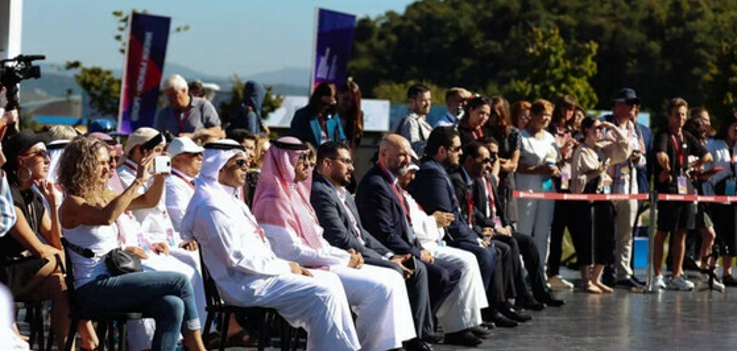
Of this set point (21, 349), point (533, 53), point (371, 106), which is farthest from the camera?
point (533, 53)

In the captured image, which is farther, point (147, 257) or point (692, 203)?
point (692, 203)

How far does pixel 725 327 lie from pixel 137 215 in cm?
513

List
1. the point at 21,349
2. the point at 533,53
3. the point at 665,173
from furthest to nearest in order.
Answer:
the point at 533,53
the point at 665,173
the point at 21,349

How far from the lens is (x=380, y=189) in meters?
9.43

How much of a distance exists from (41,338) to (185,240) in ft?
4.17

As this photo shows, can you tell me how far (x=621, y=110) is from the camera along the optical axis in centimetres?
1356

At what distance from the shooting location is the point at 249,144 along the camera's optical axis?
401 inches

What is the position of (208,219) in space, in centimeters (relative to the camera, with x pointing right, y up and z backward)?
(-82, -23, -765)

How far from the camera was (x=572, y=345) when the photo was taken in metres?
10.1

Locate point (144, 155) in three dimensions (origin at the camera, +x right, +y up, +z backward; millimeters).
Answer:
(-1257, 115, -8334)

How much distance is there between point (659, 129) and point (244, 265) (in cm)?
745

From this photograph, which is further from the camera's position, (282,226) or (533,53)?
(533,53)

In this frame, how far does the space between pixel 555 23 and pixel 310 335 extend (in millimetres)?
69787

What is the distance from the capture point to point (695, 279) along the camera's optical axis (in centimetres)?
1560

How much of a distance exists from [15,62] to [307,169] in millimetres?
1792

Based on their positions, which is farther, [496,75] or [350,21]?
[496,75]

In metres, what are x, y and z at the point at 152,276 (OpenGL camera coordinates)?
(-1.03, -0.48, -7.05)

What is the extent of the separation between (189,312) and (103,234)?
0.57 meters

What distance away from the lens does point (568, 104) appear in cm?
1422

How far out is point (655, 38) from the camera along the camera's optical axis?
235 ft

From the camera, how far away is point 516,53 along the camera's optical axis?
7612 centimetres

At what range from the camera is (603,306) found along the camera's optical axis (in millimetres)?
12743
